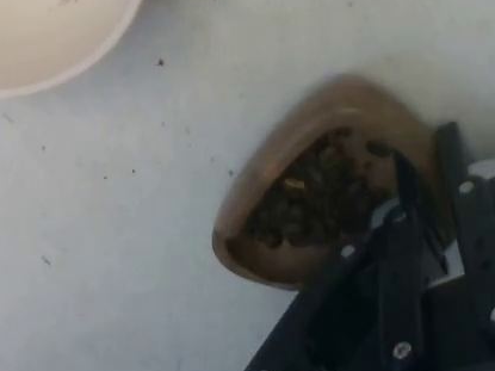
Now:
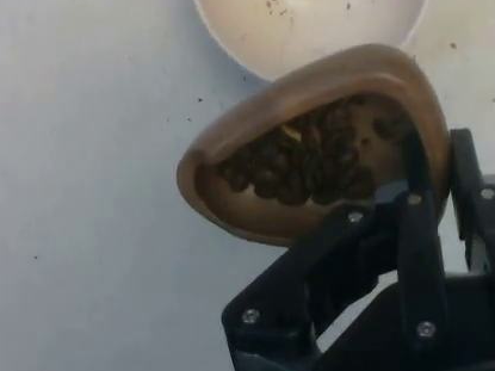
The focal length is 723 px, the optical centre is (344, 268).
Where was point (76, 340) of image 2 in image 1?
out of view
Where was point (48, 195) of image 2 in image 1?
out of view
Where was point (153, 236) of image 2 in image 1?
[26, 309]
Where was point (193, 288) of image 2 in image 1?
[112, 358]
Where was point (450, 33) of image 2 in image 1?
out of view
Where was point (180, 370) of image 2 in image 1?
out of view
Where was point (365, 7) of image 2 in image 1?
out of view
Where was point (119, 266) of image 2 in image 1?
[9, 351]
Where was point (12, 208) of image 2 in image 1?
out of view
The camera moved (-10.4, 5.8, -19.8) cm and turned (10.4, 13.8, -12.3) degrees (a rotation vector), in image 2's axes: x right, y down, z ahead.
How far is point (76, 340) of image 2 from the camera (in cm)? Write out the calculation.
Same point in image 1: out of view, so can't triangulate
Depth ≈ 53.4 cm
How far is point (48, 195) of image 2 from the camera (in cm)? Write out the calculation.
Same point in image 1: out of view, so can't triangulate
Depth ≈ 47.6 cm
